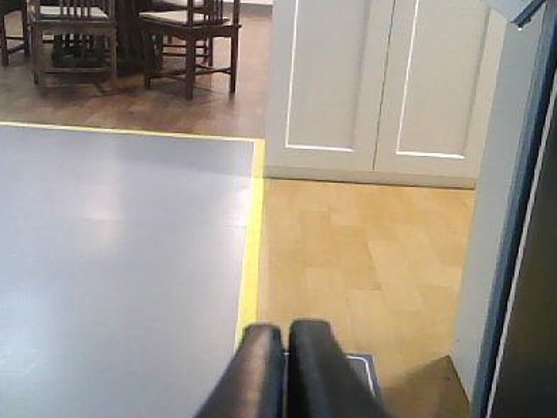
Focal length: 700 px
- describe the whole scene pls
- A smooth grey surface edged in yellow fills the left side, with light wood flooring to its right and pale panelled cabinet doors behind that. Dark wooden chairs stand on a brown floor at the top left, and a grey panel with a dark edge is on the right. Blurry dark gripper fingers poke in at the bottom.
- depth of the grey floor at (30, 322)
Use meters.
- Maybe 1.90 metres.
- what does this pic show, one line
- An indoor view past dark gripper fingers of a yellow-edged grey surface, light wood flooring, pale cabinet doors and dark wooden chairs in the background.
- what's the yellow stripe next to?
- It runs along the edge of the smooth grey surface, with light wood flooring on its other side at the right.
